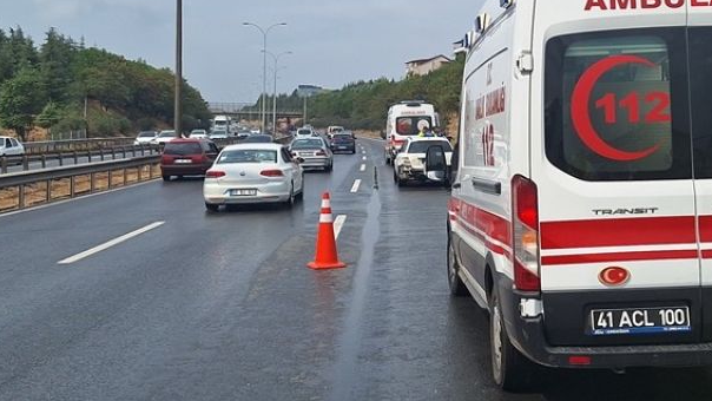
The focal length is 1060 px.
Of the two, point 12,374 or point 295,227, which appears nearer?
point 12,374

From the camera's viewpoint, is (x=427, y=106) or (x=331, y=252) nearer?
(x=331, y=252)

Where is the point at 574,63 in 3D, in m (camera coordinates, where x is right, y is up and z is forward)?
(1.21, 0.76, 5.74)

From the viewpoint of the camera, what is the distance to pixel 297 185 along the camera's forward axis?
25205 millimetres

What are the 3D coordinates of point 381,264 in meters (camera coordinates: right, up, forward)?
(0.34, -0.82, 13.75)

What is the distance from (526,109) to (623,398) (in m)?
2.18

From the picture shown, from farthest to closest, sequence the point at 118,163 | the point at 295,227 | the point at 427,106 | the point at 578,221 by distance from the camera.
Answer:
the point at 427,106
the point at 118,163
the point at 295,227
the point at 578,221

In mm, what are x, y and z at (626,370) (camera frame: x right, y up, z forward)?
(1950, -1232, 7543)

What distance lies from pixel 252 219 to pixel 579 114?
15.2m

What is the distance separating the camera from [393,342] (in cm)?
878

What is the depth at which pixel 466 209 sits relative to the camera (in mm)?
8555

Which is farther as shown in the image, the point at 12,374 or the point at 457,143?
the point at 457,143

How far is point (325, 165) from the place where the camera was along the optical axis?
42720 mm

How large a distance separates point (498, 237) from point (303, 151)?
36729 mm

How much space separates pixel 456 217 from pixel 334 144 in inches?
2411

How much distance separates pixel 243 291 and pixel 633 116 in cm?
658

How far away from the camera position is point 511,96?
591cm

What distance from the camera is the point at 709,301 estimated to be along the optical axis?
5.69 metres

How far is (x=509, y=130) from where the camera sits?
593 centimetres

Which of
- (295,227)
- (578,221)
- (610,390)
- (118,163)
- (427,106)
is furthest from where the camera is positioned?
(427,106)

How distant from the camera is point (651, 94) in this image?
5724 millimetres

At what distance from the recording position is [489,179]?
6810 millimetres

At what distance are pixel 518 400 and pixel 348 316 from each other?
3417 millimetres
